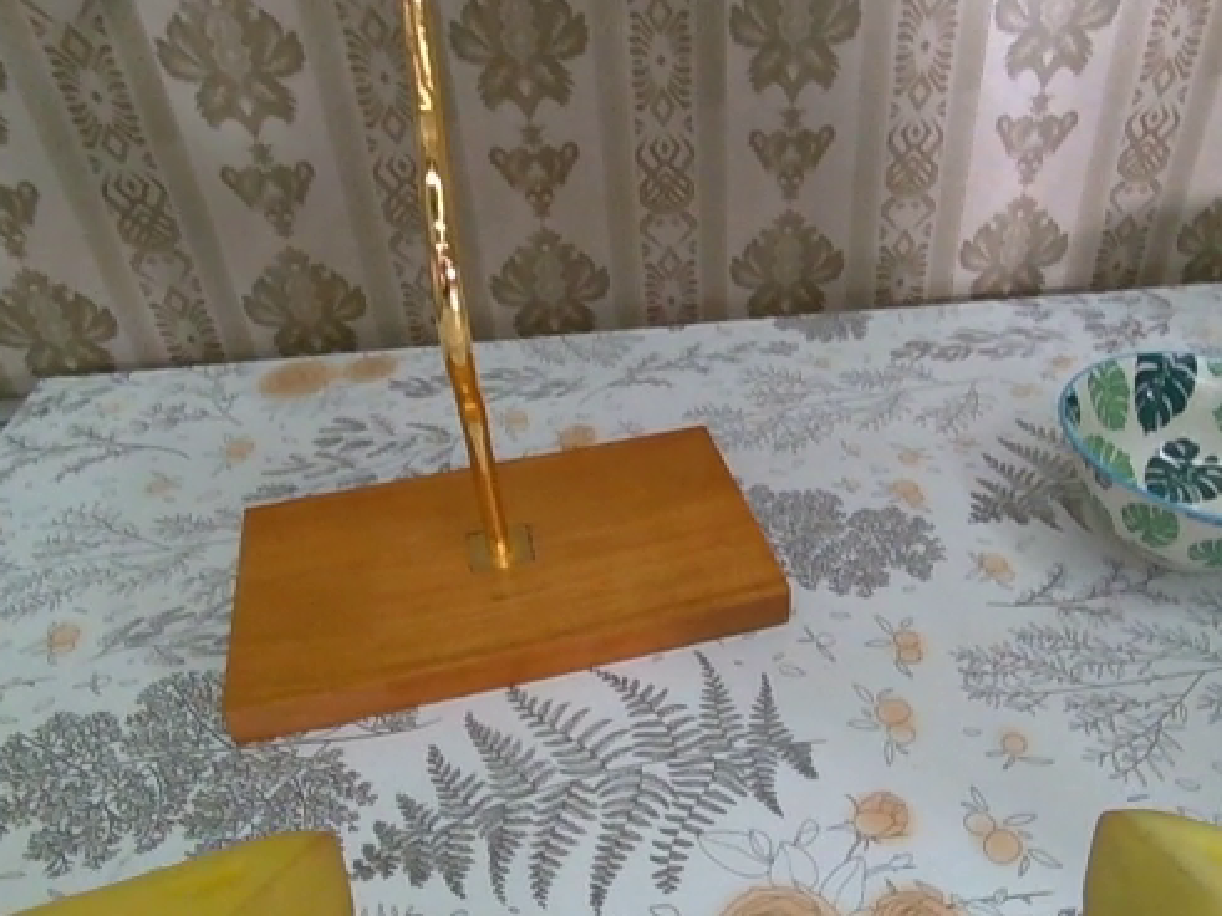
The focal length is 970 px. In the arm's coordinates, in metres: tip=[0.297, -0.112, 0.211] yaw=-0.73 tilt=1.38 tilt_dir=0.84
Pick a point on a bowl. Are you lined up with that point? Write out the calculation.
Bowl: at (1218, 454)
Where the gripper would land if it went straight down: below the picture
Offset right in the picture: about 0.231 m
Offset up in the picture: about 0.312 m
Picture right, in the arm's axes = (cos(yaw), sin(yaw)) = (cos(-0.73), sin(-0.73)) = (0.745, -0.667)
Picture up, in the arm's axes = (-sin(yaw), cos(yaw)) = (0.667, 0.745)
Move = offset right * picture right + offset up * picture up = 0.231 * (0.745, -0.667) + 0.312 * (0.667, 0.745) = (0.380, 0.078) m
Goal = tip + move = (0.297, -0.112) + (0.380, 0.078) = (0.677, -0.034) m
Length of the move = sqrt(0.380^2 + 0.078^2) = 0.388 m
Lined up (within 0.02 m)? 0.388 >= 0.02, so no
